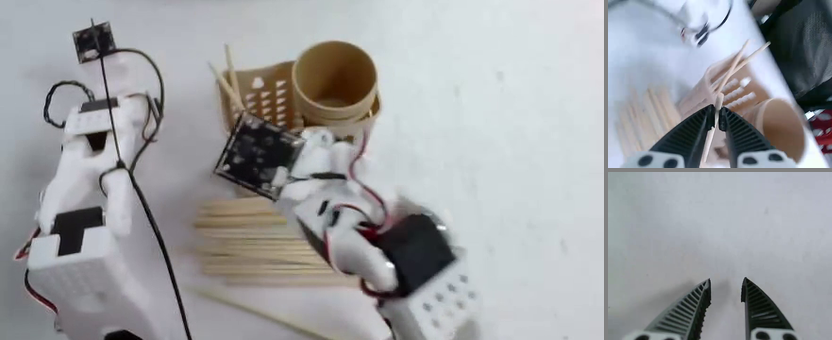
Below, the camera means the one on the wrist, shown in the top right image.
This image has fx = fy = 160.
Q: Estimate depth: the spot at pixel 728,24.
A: 17 inches.
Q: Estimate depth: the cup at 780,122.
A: 8 inches.
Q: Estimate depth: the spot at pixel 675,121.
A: 12 inches.
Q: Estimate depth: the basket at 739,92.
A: 10 inches.
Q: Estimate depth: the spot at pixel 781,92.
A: 18 inches.
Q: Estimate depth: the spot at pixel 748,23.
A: 19 inches.
